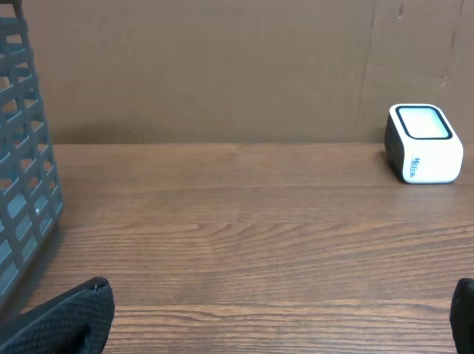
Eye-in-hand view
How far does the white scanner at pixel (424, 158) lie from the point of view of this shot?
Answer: 46.4 cm
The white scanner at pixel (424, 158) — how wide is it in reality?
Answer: 11.1 cm
